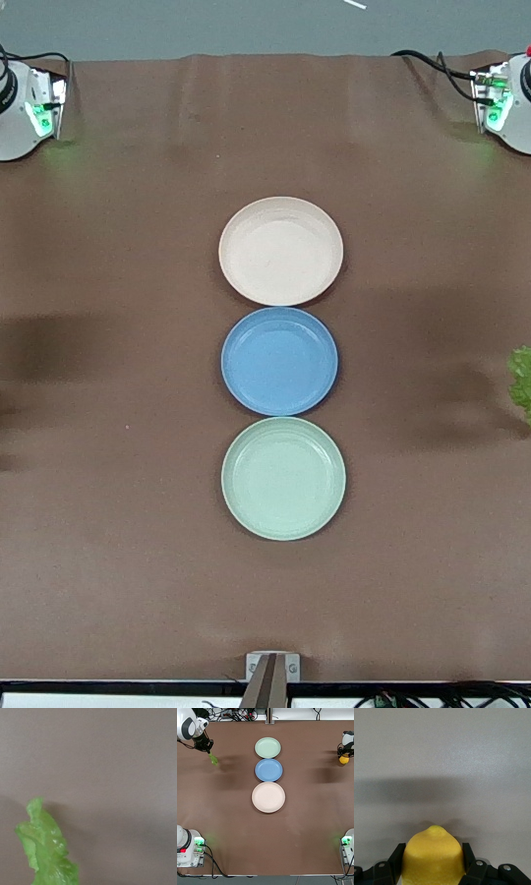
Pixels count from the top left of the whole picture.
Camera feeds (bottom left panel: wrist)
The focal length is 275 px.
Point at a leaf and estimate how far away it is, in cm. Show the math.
Pixel: (48, 858)
Opposite edges: (28, 861), (66, 848)
Size in pixels = sqrt((66 - 28)^2 + (861 - 848)^2) = 40 px
Physical size: about 2.6 cm
Depth = focal length * physical size / size in pixels = 275 * 2.6 / 40 = 17.9 cm
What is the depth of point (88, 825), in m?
0.29
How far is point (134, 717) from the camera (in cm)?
26.8
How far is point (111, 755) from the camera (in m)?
0.27
